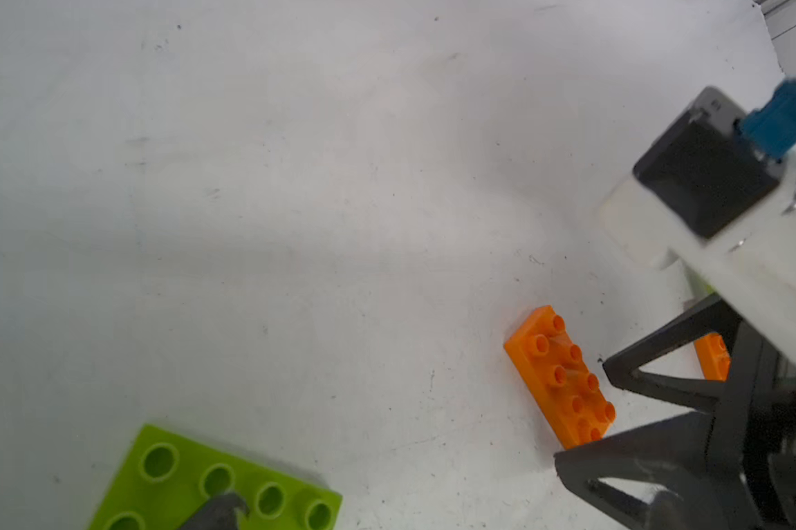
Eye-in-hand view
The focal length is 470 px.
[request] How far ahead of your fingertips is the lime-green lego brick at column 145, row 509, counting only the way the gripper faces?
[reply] roughly 1.6 centimetres
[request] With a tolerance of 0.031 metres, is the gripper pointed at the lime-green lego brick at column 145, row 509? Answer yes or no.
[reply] no
